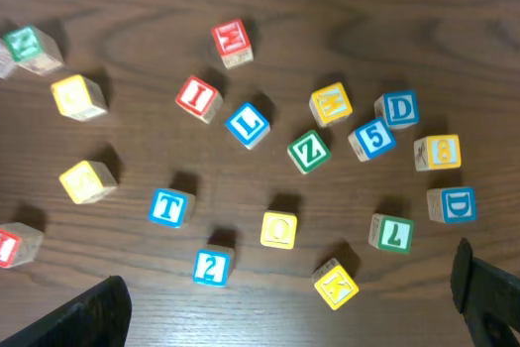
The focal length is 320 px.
**Question:** Which side should I shove the yellow cube at column 77, row 92 from, left or right, so it slides out of the frame across the closer side edge?
**Answer:** Right.

**Question:** A horizontal line sweeps up the photo from the bottom edge. Which of the yellow cube at column 77, row 92 or the block at column 335, row 285 does it touch first?
**Answer:** The block.

**Question:** Compared with the block at column 335, row 285, which side edge of the frame is the yellow cube at column 77, row 92 closer to, left or right?
**Answer:** Left.

